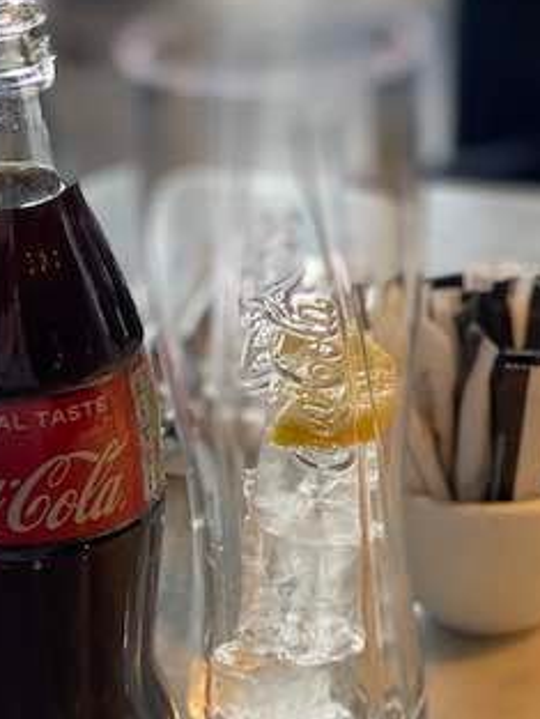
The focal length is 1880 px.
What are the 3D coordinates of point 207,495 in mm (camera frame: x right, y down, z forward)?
(-20, 45, 622)

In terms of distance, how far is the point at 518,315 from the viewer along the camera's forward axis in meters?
0.69

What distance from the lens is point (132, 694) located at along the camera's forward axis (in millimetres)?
587

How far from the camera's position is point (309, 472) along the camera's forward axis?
0.59 metres

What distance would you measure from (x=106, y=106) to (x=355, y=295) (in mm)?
2570

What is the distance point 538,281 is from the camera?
696 mm

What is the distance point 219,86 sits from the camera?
321cm

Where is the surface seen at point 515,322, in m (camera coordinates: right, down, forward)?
(0.09, -0.01, 0.69)

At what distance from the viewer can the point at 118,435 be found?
1.77 feet

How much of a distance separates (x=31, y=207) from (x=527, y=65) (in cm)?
114

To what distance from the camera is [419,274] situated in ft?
2.38

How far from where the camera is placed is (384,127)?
3061 millimetres

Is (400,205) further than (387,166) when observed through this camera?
No

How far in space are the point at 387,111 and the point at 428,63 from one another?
22 centimetres

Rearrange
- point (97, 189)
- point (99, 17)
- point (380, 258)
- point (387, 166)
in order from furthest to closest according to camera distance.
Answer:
point (99, 17) > point (387, 166) > point (97, 189) > point (380, 258)

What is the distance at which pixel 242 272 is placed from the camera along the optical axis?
2.35 feet

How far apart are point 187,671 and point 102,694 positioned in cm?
10

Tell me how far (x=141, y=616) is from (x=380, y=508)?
83 millimetres

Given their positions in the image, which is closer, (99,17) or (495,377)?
(495,377)

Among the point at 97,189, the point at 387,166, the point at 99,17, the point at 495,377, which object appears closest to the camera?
the point at 495,377

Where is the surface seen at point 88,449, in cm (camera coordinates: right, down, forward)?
(-5, 3, 53)

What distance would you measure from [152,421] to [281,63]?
2.82 m

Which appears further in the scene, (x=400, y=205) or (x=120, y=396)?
(x=400, y=205)
